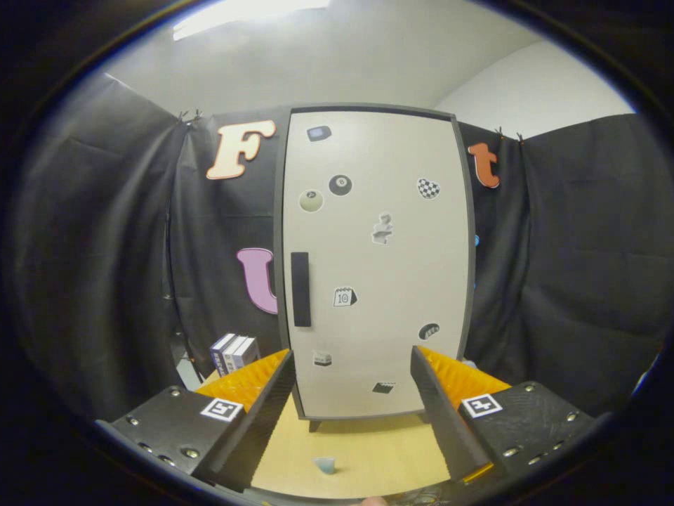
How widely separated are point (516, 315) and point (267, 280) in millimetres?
1290

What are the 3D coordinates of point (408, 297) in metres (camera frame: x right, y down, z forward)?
(0.131, 0.093, 0.399)

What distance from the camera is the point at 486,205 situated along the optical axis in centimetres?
90.4

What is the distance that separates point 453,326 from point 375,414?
32.0 cm

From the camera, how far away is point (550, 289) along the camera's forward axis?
2.514 feet

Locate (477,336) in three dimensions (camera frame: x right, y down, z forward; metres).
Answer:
(0.718, 0.489, 0.950)

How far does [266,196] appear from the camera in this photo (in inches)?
32.93

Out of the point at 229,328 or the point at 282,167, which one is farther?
the point at 229,328

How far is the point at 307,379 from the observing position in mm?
410

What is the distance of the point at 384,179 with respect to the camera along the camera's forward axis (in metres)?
0.392

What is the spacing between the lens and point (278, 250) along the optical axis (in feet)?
1.297

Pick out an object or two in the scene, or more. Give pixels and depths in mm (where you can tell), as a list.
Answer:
- dark vertical handle (300,289): 385 mm
- tall cabinet (378,260): 396 mm
- wooden table (357,443)

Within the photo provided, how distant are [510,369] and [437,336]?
3.683ft

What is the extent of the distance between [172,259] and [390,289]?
89.1 cm

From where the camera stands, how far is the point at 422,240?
39.4cm

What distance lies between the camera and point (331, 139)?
0.395 m

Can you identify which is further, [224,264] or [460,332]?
[224,264]
